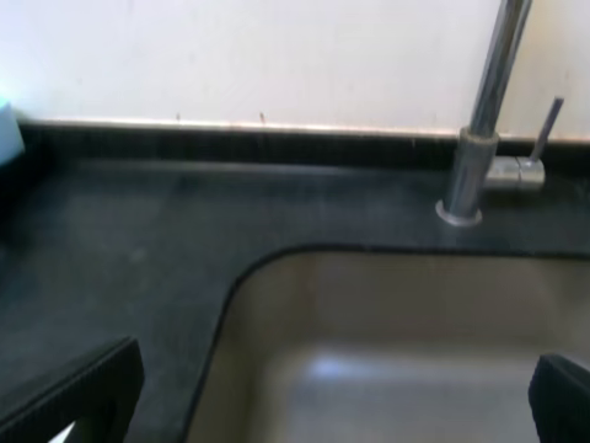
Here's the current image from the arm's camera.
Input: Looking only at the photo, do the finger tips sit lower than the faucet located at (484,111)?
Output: Yes.
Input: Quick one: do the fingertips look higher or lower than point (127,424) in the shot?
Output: Higher.
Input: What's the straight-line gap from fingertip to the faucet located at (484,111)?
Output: 0.328m.
